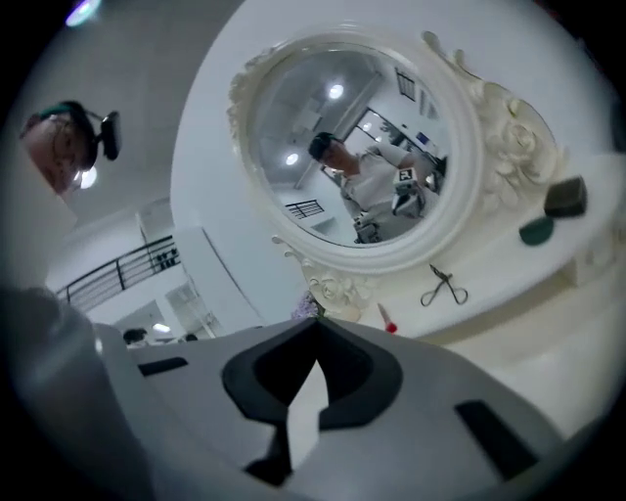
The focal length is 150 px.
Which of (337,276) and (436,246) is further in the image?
(337,276)

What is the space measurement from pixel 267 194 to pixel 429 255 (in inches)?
17.00

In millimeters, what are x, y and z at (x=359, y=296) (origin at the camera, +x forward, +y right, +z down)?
(344, 106, 120)

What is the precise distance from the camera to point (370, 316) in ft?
0.978

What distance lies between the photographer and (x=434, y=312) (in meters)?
0.172

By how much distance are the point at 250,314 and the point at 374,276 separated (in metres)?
0.926

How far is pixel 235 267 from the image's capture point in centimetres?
80.6

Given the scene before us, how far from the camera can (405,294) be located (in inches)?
10.40

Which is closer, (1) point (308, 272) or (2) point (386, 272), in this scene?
(2) point (386, 272)

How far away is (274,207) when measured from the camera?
0.412m

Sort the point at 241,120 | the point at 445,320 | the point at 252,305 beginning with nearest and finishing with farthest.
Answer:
the point at 445,320 < the point at 241,120 < the point at 252,305

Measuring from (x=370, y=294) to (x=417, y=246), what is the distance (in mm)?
159

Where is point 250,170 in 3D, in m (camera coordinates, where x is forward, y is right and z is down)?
(0.399, -0.198, -0.234)

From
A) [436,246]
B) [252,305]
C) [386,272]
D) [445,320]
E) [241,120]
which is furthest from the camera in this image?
[252,305]

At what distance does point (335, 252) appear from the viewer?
33.5cm

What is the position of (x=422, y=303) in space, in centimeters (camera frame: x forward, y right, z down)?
(20.7, 17.6, 9.3)

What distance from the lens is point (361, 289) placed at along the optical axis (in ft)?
1.105

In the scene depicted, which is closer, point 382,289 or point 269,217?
point 382,289

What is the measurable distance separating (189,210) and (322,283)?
133.1cm

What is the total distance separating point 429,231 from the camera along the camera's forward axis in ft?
0.689

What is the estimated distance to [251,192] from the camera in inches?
16.49

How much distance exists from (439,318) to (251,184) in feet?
1.737

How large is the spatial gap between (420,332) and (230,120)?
0.681 m
